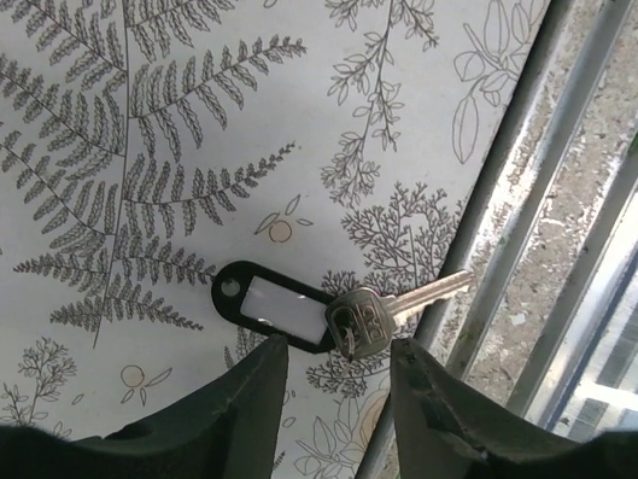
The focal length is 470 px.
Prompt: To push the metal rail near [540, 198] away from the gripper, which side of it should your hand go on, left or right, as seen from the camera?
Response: left

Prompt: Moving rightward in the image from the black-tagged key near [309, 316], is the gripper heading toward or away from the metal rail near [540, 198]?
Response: toward

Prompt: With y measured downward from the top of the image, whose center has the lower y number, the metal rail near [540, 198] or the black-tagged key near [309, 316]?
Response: the metal rail

